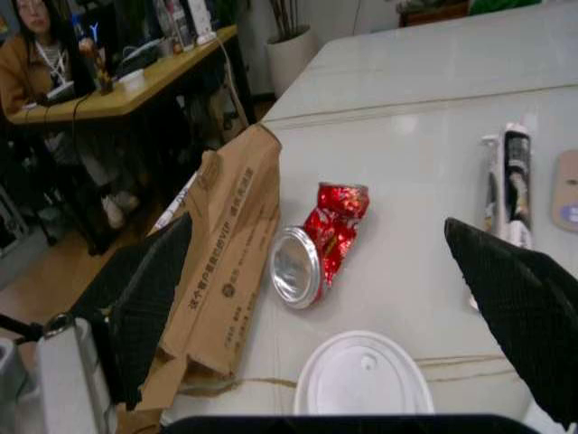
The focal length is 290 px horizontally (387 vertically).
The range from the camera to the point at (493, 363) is 0.200 metres.
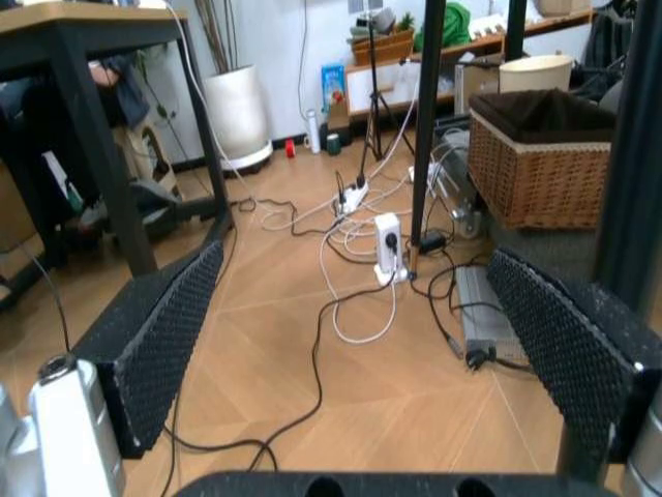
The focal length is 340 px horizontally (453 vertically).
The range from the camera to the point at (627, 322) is 0.079 metres.
